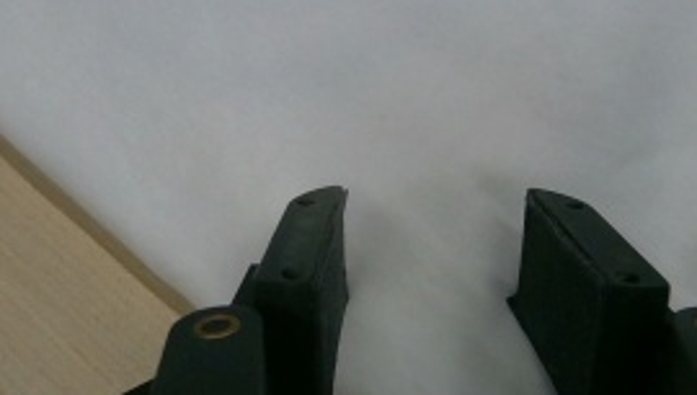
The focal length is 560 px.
(1) The cloth located at (378, 42) is how far from the camera in inches?
Solution: It's roughly 5.6 in from the lens.
(2) Determine whether the point at (375, 187) is located at a distance greater than 3.2 in from the camera. True or false?
Solution: true
(3) what is distance of the point at (231, 233) to the camera
Measure in inches.
Solution: Around 4.7 in.
(4) Depth difference? the point at (215, 104) vs. the point at (440, 318). Measure in inches.
Solution: 0.9 in behind.
(5) How far does the point at (184, 220) lie from the point of view of this shot in inches?
Solution: 4.8 in, roughly.
(6) Determine whether the point at (388, 362) is located at a distance greater than 10 in from the camera. True or false?
Solution: false
(7) How far is the point at (388, 362) to the cloth located at (378, 42) in inches?
Solution: I get 3.1 in.
